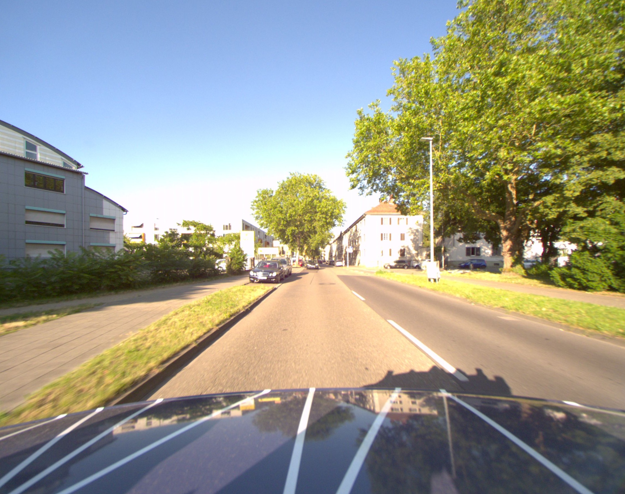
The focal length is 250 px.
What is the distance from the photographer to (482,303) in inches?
344

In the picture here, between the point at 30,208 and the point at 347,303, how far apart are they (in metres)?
30.8

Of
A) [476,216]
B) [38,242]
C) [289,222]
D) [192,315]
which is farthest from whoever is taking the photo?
[289,222]

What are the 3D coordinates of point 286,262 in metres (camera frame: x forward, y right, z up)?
(21.57, -2.23, -1.36)

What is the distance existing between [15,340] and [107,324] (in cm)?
144

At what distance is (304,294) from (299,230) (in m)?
33.0

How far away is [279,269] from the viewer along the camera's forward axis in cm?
1661

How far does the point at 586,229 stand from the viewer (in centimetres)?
1105

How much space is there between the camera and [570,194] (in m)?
11.3

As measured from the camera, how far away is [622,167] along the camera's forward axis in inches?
474

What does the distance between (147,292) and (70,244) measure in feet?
73.1

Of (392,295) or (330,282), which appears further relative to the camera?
(330,282)

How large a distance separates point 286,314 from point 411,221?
144ft

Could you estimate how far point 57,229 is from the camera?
24.8m

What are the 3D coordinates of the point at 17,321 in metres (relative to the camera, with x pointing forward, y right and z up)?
(5.89, -6.94, -1.76)

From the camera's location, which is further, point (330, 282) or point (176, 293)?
point (330, 282)

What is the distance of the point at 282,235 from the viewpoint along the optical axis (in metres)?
45.4

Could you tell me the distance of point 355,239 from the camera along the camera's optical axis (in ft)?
193

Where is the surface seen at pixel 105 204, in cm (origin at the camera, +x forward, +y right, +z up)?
(2854, -2296, 469)

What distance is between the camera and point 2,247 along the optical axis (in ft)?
70.9

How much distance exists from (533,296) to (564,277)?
3324 mm

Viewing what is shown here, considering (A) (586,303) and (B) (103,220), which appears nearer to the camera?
(A) (586,303)

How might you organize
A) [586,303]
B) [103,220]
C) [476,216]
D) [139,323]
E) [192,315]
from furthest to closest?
[103,220], [476,216], [586,303], [192,315], [139,323]
